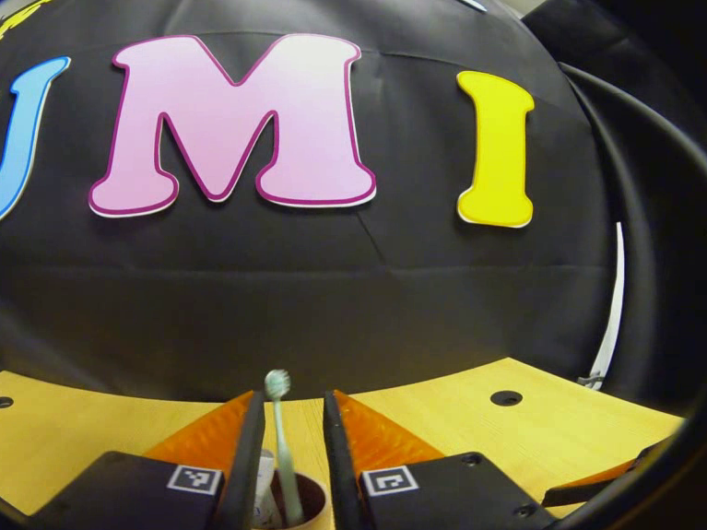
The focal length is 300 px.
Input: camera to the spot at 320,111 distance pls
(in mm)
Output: 330 mm
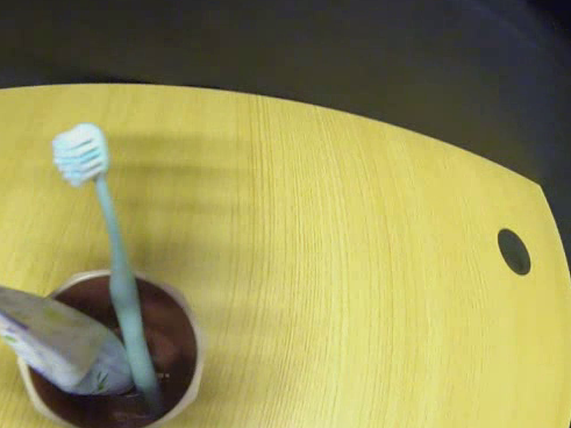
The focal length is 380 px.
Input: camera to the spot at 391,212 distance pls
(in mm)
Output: 338 mm
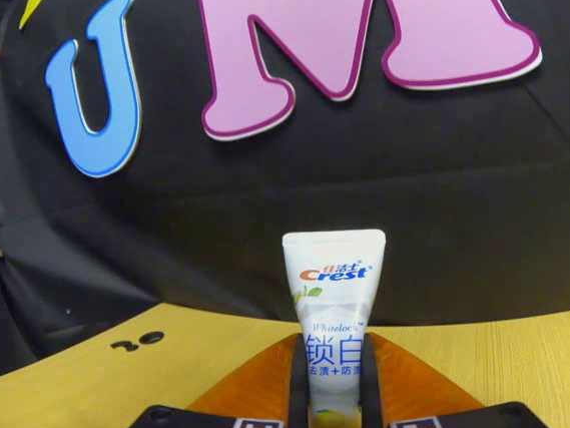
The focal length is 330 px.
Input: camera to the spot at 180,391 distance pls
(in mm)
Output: 362 mm
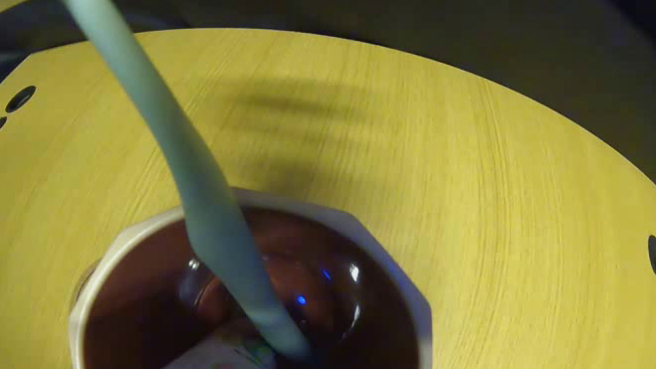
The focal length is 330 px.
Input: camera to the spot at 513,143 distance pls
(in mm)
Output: 270 mm
